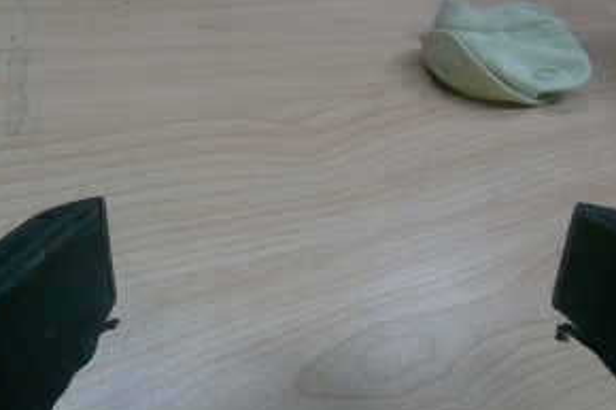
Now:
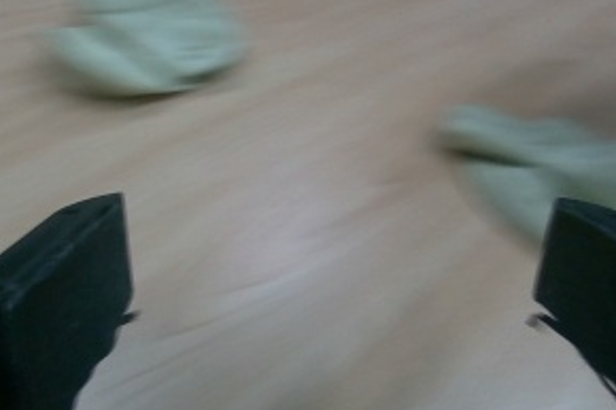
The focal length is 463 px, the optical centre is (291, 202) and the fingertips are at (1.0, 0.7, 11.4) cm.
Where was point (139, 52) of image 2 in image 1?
[496, 64]
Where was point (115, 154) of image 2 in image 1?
[481, 141]
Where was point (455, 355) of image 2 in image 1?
out of view
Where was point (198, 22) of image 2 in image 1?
[553, 50]
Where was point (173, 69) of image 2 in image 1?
[527, 84]
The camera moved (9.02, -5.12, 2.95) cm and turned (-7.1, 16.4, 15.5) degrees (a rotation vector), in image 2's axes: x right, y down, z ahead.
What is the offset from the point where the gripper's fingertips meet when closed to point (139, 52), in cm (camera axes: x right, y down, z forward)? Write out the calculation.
Same point in image 1: (496, 64)
Lens distortion: small
Without the rotation = (496, 64) rotated by (7.1, -16.4, -15.5) degrees = (310, -21)
Parallax in x = 310 − 139 = 171 px
Pixels from centre = 310 − 291 = 19 px
Depth = (focal length × move right − pixels from centre × move ahead) / parallax = (463 × 9.02 − 19 × 2.95) / 171 = (4176.26 − 56.05) / 171 = 4120.21 / 171 = 24.1 cm
Right of the camera = (x − centre x) × depth / focal length = (139 − 291) × 24.1 / 463 = -7.9 cm
Down from the camera = (y − centre y) × depth / focal length = (52 − 202) × 24.1 / 463 = -7.8 cm
Offset = (right, down, depth) − fingertips = (-7.9, -7.8, 24.1) − (1.0, 0.7, 11.4) = (-8.9, -8.5, 12.7) cm
Would closing now pinch that exact spot? no
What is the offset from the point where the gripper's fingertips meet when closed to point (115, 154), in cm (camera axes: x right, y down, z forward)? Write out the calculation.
Same point in image 1: (481, 141)
Lens distortion: small
Without the rotation = (481, 141) rotated by (7.1, -16.4, -15.5) degrees = (314, 58)
Parallax in x = 314 − 115 = 199 px
Pixels from centre = 314 − 291 = 23 px
Depth = (focal length × move right − pixels from centre × move ahead) / parallax = (463 × 9.02 − 23 × 2.95) / 199 = (4176.26 − 67.85) / 199 = 4108.41 / 199 = 20.6 cm
Right of the camera = (x − centre x) × depth / focal length = (115 − 291) × 20.6 / 463 = -7.8 cm
Down from the camera = (y − centre y) × depth / focal length = (154 − 202) × 20.6 / 463 = -2.1 cm
Offset = (right, down, depth) − fingertips = (-7.8, -2.1, 20.6) − (1.0, 0.7, 11.4) = (-8.8, -2.8, 9.2) cm
Would closing now pinch that exact spot? no
